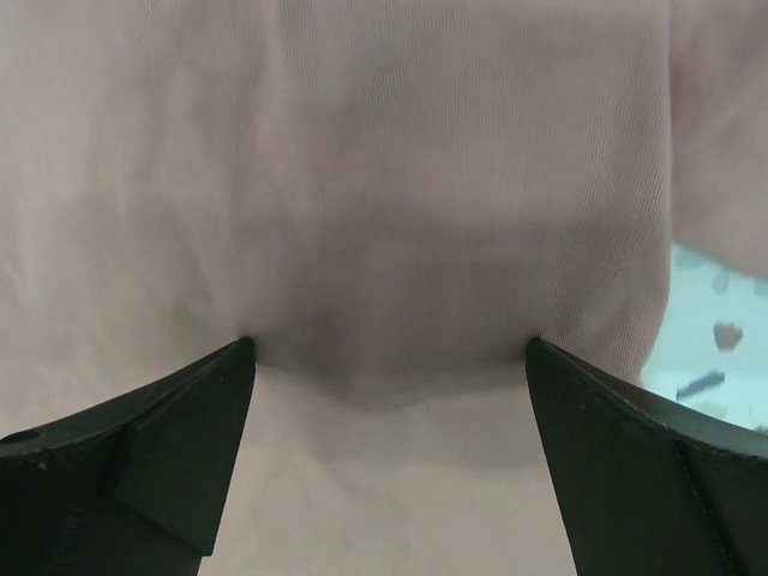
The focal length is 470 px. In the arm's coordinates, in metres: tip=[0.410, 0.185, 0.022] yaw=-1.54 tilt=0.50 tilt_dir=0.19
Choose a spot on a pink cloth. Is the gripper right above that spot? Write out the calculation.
Pink cloth: at (396, 191)
Going straight down, the gripper lands at: (391, 342)
Offset right in the image ≈ 0.002 m
Offset up in the image ≈ 0.049 m
Image right, in the arm's axes = (cos(yaw), sin(yaw)) = (cos(-1.54), sin(-1.54)) = (0.031, -1.000)
Image up, in the arm's axes = (-sin(yaw), cos(yaw)) = (1.000, 0.031)
Move = offset right × image right + offset up × image up = 0.002 × (0.031, -1.000) + 0.049 × (1.000, 0.031) = (0.049, 0.000) m
Target = tip + move = (0.410, 0.185) + (0.049, 0.000) = (0.459, 0.185) m
Length of the move = √(0.049² + 0.000²) = 0.049 m
Lined up (within 0.02 m)? 0.049 ≥ 0.02, so no
